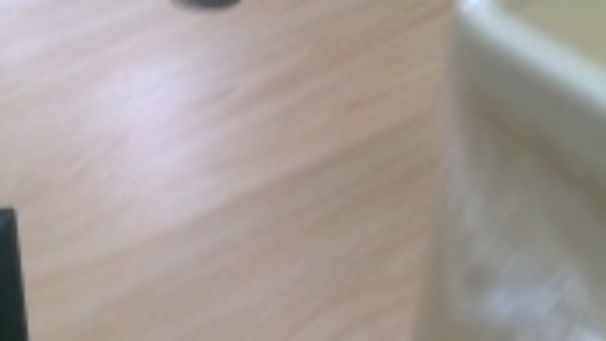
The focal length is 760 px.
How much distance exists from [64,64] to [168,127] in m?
0.086

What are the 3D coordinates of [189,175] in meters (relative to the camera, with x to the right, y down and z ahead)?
(-0.054, 0.003, 0.357)

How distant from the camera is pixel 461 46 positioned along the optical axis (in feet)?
0.630

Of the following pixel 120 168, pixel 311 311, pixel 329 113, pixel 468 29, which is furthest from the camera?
pixel 329 113

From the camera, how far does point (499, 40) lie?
18.0cm

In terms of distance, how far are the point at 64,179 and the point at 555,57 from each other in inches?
9.52

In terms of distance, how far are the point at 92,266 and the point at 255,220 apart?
0.075 metres

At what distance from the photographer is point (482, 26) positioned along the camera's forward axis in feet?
0.604

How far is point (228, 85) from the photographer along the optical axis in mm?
422

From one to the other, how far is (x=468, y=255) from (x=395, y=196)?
14.5cm

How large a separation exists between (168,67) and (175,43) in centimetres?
2.8

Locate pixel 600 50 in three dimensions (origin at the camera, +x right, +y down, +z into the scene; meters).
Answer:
(0.095, -0.038, 0.250)

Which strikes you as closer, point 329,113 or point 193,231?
point 193,231

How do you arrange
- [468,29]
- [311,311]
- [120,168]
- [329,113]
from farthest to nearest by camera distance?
1. [329,113]
2. [120,168]
3. [311,311]
4. [468,29]

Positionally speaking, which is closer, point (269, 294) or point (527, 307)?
point (527, 307)

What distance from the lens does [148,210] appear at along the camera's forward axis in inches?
13.19

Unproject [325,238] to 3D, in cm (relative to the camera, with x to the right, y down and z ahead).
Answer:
(0.9, 3.0, 33.2)

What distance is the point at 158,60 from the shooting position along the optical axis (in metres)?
0.435

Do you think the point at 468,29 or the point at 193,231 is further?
the point at 193,231

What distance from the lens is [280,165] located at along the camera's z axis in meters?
0.370

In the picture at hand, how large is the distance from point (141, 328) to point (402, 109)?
20.3 centimetres

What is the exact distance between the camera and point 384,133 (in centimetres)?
39.9

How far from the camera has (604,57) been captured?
0.831 ft
